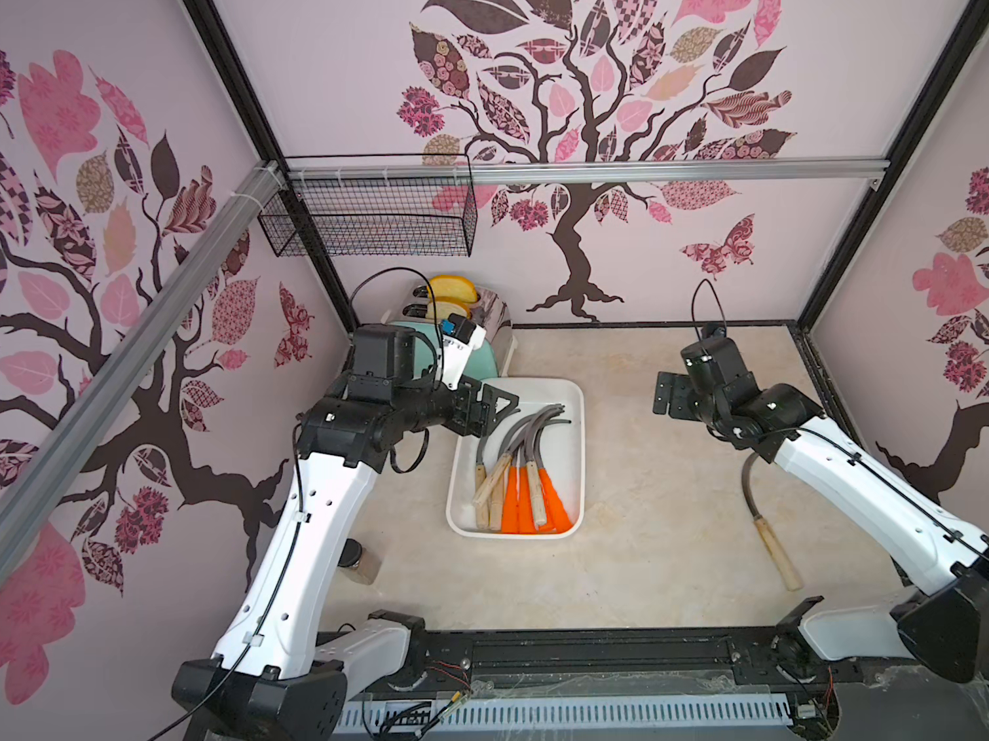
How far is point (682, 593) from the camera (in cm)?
82.3
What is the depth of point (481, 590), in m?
0.826
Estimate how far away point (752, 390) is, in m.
0.591
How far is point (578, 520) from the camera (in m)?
0.834
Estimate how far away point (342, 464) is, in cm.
44.4
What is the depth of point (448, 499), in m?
0.864
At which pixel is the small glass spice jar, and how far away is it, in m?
(361, 564), 0.787 m
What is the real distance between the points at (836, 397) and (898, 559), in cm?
78.9
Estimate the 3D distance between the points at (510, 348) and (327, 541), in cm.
75.2
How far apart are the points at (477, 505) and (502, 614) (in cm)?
18.8
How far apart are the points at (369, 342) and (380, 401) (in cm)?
6.6
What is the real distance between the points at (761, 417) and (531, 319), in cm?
82.3
